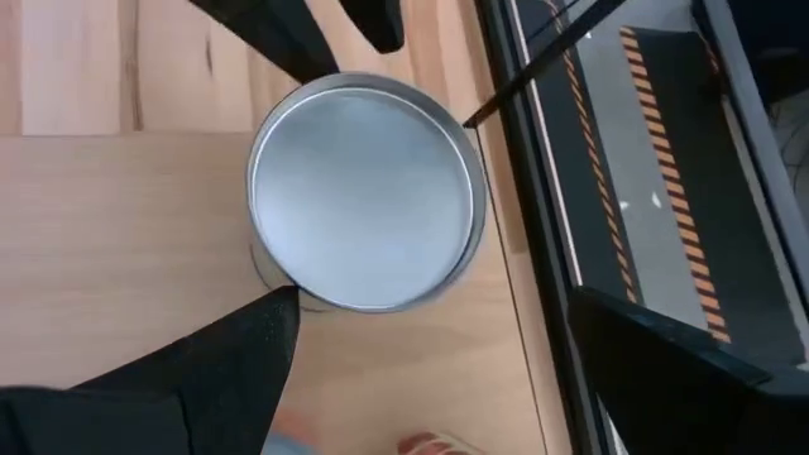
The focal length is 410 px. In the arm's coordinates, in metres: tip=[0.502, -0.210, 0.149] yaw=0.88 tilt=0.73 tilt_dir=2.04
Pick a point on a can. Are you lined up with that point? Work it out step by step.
Can: pixel (367, 183)
Going straight down, the gripper lands at: (433, 302)
Gap right in the picture ≈ -0.020 m
Gap up in the picture ≈ 0.032 m
Picture right, in the arm's axes = (cos(yaw), sin(yaw)) = (cos(0.88), sin(0.88)) = (0.637, 0.771)
Picture up, in the arm's axes = (-sin(yaw), cos(yaw)) = (-0.771, 0.637)
Move = gap right · picture right + gap up · picture up = -0.020 · (0.637, 0.771) + 0.032 · (-0.771, 0.637) = (-0.037, 0.005) m
New position = tip + move = (0.502, -0.210) + (-0.037, 0.005) = (0.465, -0.205) m
Distance to move = √((-0.037)² + 0.005²) = 0.037 m
Lined up (within 0.02 m)? 0.037 ≥ 0.02, so no
